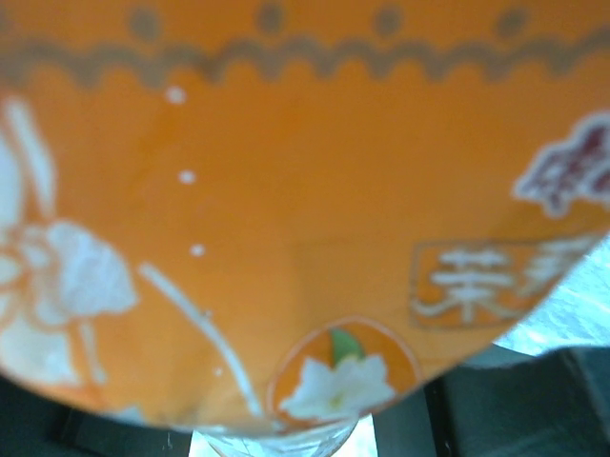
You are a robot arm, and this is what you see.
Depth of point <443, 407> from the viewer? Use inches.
2.5 in
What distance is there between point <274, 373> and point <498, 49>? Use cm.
5.0 cm
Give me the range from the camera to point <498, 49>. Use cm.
3.9 cm
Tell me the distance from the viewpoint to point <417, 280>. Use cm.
4.9 cm
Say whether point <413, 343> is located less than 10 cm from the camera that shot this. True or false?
true
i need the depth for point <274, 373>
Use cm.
5.4 cm
